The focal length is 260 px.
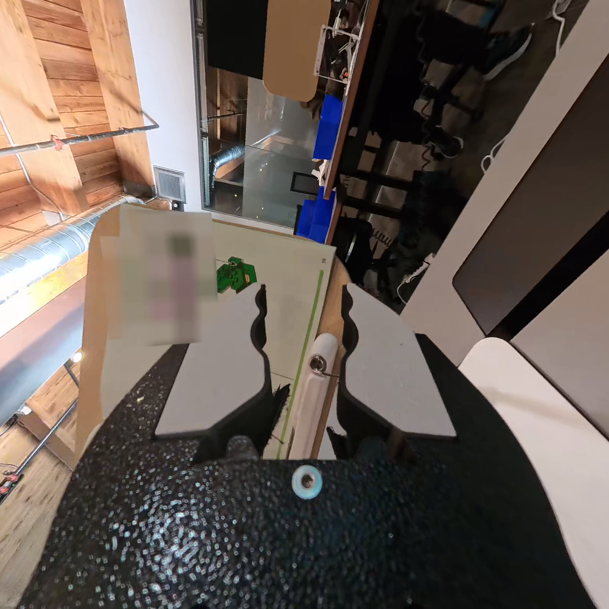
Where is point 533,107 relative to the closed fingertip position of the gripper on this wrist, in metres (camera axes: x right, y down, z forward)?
(0.220, -0.180, 0.102)

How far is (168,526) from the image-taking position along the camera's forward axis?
4.4 centimetres

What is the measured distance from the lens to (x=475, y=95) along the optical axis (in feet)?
5.40

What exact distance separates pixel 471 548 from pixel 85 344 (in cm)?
30.0

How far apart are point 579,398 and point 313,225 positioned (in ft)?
4.78

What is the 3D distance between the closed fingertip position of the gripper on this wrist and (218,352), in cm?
7.1

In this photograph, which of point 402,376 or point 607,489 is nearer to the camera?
point 402,376

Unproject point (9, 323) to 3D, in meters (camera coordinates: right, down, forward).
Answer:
(-2.175, 0.139, 1.885)

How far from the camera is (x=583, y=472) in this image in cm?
15.0

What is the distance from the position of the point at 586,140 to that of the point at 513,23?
2125 mm

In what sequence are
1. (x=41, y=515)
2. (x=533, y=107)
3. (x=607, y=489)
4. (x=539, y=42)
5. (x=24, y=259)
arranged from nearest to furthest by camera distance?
(x=607, y=489)
(x=533, y=107)
(x=539, y=42)
(x=24, y=259)
(x=41, y=515)

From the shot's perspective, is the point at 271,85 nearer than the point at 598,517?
No

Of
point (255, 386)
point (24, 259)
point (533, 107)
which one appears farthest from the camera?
point (24, 259)

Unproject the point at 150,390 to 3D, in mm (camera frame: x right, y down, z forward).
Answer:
(-43, 24, 72)

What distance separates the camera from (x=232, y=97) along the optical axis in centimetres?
331.1

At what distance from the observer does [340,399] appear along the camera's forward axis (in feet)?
0.24

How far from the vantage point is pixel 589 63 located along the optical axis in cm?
20.1

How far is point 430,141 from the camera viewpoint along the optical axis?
165.7 centimetres

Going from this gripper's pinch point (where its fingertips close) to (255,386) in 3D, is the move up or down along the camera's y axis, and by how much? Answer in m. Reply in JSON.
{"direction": "down", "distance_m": 0.033}

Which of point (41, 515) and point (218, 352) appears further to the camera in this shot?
point (41, 515)

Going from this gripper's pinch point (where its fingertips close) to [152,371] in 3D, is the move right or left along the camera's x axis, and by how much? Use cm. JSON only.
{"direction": "left", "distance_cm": 4.6}

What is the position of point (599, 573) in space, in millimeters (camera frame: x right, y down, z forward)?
(155, 142, 135)

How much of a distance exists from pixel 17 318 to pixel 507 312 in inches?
114.79

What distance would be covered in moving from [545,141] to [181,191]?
13.463 feet

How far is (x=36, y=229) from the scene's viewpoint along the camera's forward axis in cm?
249.1

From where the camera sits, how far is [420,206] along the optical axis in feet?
5.24

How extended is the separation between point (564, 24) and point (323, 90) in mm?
1145
